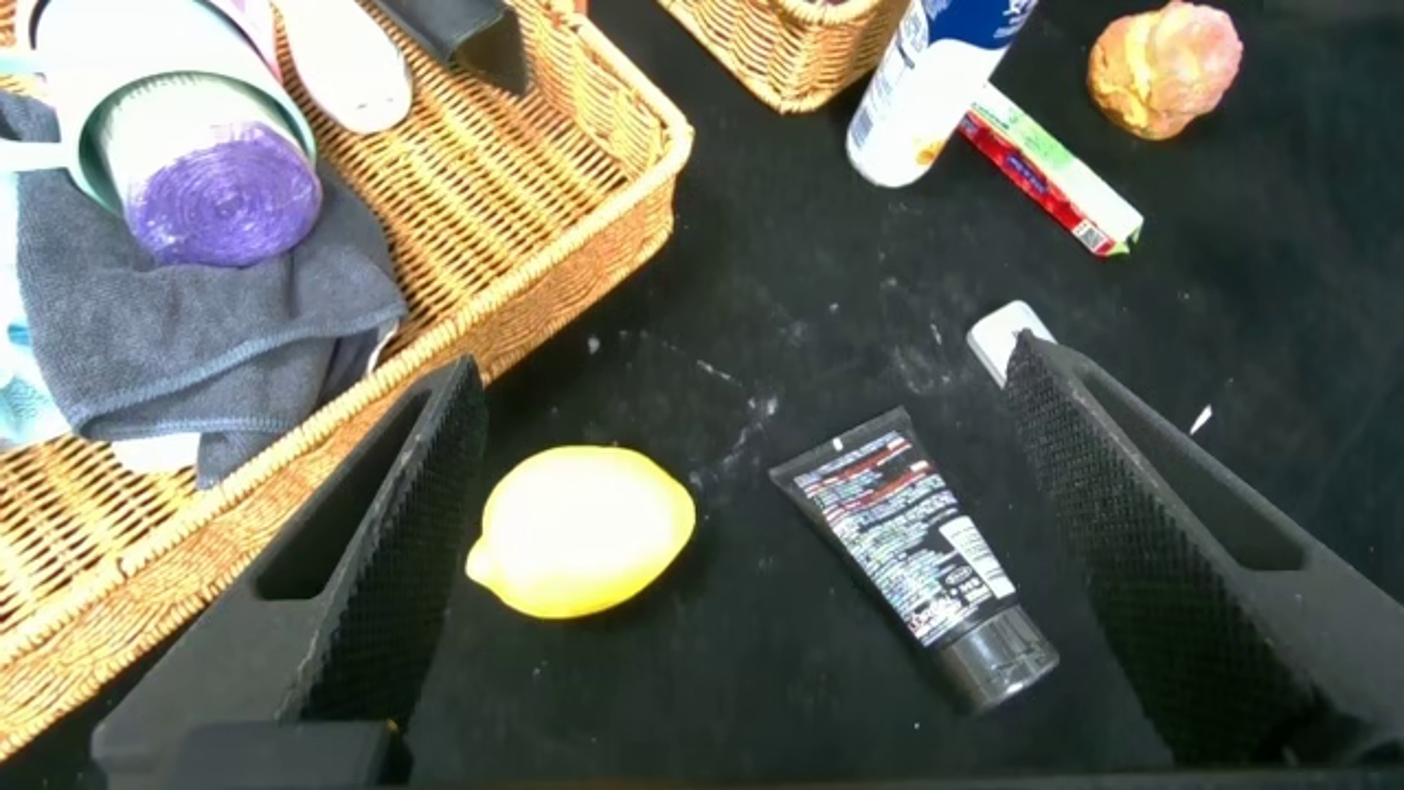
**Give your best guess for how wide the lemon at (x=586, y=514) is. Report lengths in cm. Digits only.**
6.8

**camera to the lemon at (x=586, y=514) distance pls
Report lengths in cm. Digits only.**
26.2

